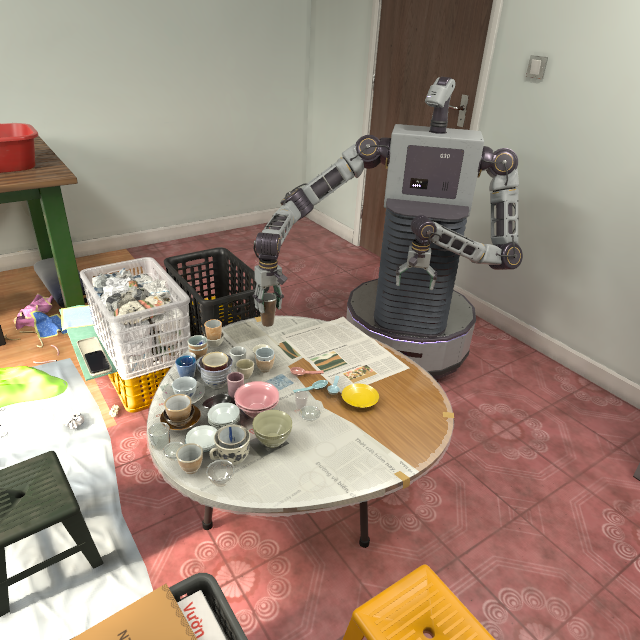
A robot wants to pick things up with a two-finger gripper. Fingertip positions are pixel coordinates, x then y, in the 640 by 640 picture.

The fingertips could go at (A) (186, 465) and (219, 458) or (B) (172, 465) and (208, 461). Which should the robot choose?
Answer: B

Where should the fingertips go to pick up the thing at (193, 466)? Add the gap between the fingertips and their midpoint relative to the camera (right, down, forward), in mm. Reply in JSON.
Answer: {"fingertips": [[173, 464], [207, 458]], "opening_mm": 87, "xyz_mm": [-339, 369, 1377]}

